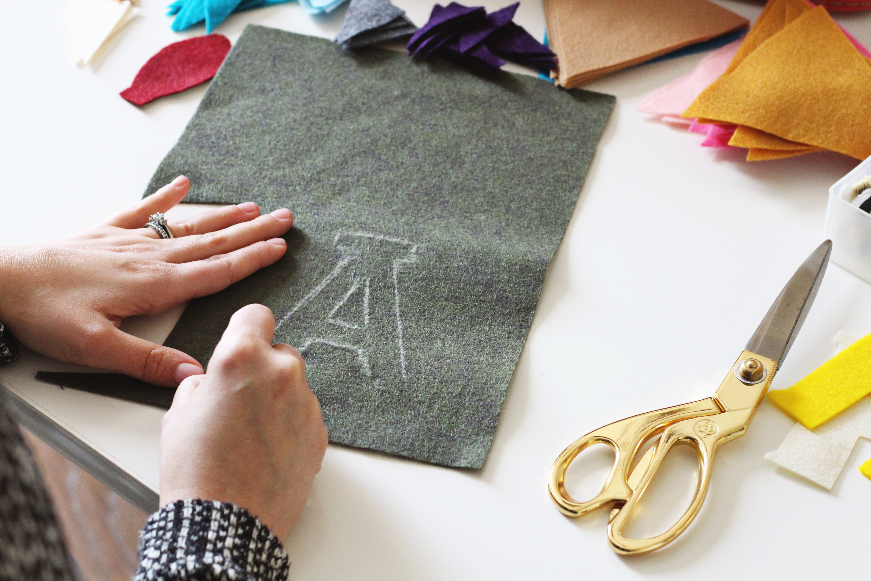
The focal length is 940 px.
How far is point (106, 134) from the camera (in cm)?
65.8
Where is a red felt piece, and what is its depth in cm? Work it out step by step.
Location: (178, 68)
Opposite edges: (123, 97), (229, 40)
Apparent size = sqrt((229 - 123)^2 + (97 - 40)^2) = 120 px
True size ≈ 8.9 cm
Depth = focal length * true size / apparent size = 940 * 8.9 / 120 = 69.7 cm
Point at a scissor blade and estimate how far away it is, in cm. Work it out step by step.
Location: (791, 307)
Opposite edges: (763, 356), (830, 240)
Apparent size = sqrt((830 - 763)^2 + (356 - 240)^2) = 134 px
True size ≈ 7.3 cm
Depth = focal length * true size / apparent size = 940 * 7.3 / 134 = 51.2 cm
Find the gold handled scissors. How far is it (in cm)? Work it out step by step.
Location: (691, 421)
Opposite edges: (582, 515), (830, 240)
Apparent size = sqrt((830 - 582)^2 + (515 - 240)^2) = 370 px
True size ≈ 19.0 cm
Depth = focal length * true size / apparent size = 940 * 19.0 / 370 = 48.3 cm
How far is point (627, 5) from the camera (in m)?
0.714
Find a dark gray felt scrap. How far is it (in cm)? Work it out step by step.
Location: (391, 225)
Opposite edges: (301, 37), (489, 448)
Apparent size = sqrt((489 - 301)^2 + (448 - 37)^2) = 452 px
True size ≈ 28.6 cm
Depth = focal length * true size / apparent size = 940 * 28.6 / 452 = 59.5 cm
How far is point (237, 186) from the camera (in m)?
0.615
